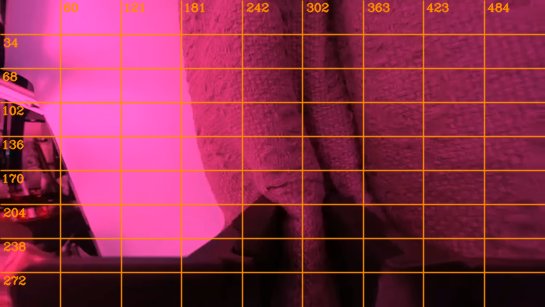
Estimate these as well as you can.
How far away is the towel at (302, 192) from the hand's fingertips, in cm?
1.9
